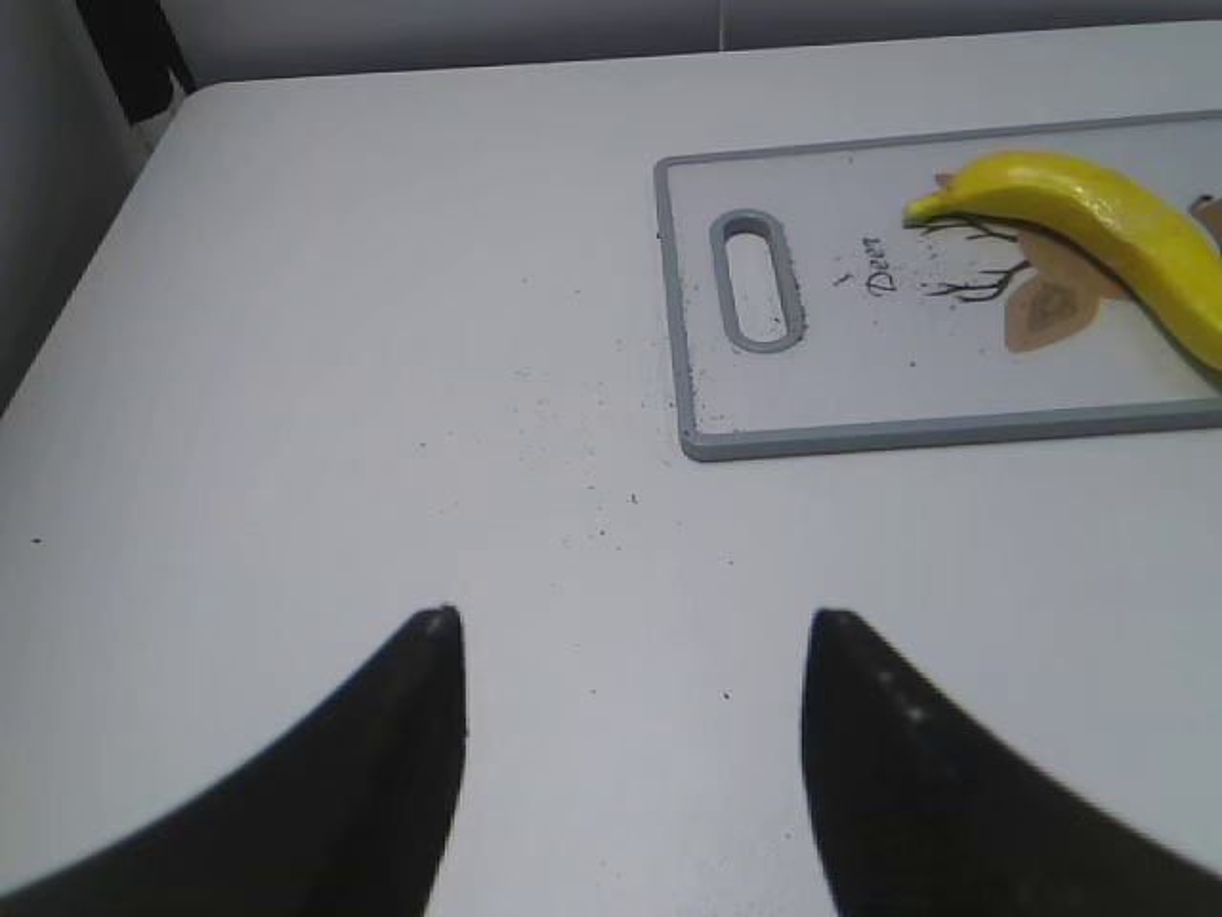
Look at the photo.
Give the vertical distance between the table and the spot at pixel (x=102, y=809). About 0.000 m.
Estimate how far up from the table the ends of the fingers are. About 0.220 m.
